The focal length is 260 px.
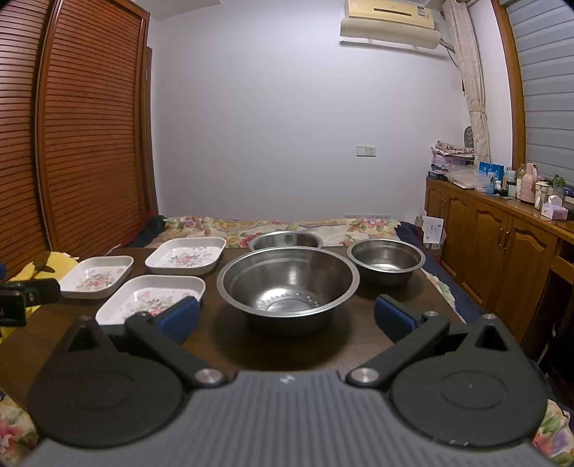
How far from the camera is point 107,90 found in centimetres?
82.9

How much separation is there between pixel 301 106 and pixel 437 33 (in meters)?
1.449

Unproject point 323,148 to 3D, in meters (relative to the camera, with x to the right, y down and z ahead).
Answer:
(0.280, -0.736, 2.110)

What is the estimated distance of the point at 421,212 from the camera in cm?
221.4

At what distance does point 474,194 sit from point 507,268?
561mm

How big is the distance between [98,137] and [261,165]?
4.767 feet

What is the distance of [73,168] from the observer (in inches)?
28.76

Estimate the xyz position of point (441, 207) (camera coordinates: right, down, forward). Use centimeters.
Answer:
(123.8, -23.5, 190.1)

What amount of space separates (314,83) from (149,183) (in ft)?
5.014

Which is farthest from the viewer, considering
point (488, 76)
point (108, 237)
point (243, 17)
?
point (243, 17)

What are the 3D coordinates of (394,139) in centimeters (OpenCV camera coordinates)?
(90.0, -84.0, 205.0)

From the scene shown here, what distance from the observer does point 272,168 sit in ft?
7.134

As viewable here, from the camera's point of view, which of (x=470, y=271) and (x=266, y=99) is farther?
(x=266, y=99)

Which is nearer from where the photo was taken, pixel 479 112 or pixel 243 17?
pixel 479 112

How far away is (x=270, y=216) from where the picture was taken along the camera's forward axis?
2.299 meters

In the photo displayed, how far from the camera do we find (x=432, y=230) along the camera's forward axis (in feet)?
6.344

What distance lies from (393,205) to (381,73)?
119.8 centimetres

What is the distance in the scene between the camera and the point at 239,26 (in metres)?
1.766

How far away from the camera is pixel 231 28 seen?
177.3 centimetres

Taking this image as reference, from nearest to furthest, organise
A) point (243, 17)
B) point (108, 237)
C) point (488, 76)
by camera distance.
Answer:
1. point (108, 237)
2. point (488, 76)
3. point (243, 17)

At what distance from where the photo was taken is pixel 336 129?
80.84 inches

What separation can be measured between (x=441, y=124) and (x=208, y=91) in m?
2.102
